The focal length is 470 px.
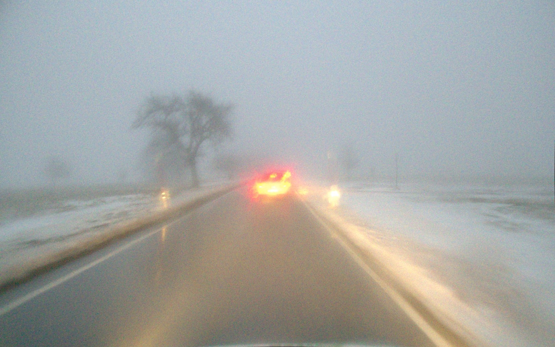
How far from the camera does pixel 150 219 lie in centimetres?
1412

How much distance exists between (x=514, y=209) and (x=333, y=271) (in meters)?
13.8

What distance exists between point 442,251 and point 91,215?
13795 mm

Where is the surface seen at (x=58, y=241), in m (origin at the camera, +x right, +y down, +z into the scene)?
(-4.82, 1.46, 10.08)

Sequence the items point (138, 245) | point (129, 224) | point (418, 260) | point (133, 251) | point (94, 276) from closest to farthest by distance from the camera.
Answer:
point (94, 276)
point (418, 260)
point (133, 251)
point (138, 245)
point (129, 224)

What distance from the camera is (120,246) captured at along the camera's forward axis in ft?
32.0

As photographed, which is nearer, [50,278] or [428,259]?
[50,278]

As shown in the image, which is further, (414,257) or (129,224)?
(129,224)

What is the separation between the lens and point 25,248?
8.98 m

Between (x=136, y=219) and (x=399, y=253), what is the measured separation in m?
8.21

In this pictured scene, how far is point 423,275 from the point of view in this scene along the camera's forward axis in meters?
7.09

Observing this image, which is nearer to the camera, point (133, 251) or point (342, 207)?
point (133, 251)

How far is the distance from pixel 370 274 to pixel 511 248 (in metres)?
4.58

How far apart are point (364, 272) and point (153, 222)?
27.3 feet

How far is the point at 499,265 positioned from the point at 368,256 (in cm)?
225

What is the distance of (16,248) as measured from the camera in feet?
29.5

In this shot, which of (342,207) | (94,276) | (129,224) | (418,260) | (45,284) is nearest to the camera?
(45,284)

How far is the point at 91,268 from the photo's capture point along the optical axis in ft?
24.0

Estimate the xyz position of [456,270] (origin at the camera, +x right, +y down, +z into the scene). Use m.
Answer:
(2.73, 1.49, 7.31)

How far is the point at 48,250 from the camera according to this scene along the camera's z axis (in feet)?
26.8

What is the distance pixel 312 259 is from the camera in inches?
326

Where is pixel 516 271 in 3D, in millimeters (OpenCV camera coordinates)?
(3874, 1575, 7696)

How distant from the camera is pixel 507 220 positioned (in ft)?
49.0
